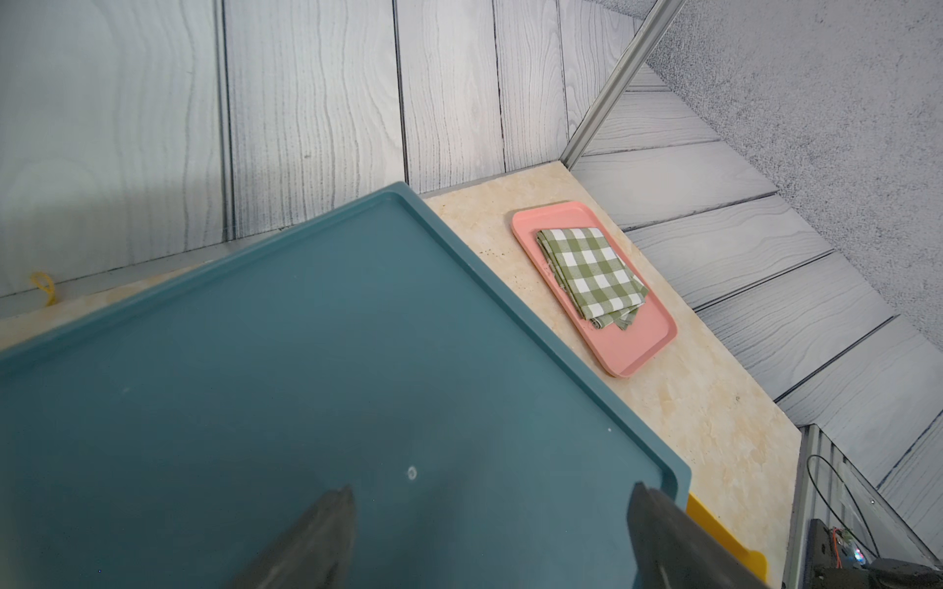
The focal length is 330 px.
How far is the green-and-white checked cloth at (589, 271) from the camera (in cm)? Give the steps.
Actual size: about 19.1 cm
Edges: (555, 229), (631, 322)
Size in pixels = sqrt((631 - 555)^2 + (322 - 229)^2) = 120 px
Distance from the camera = focal length * actual size / size in pixels = 330 * 19.1 / 120 = 52.5 cm
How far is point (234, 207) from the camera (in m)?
0.329
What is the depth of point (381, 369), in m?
0.133
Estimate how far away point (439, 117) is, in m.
0.447
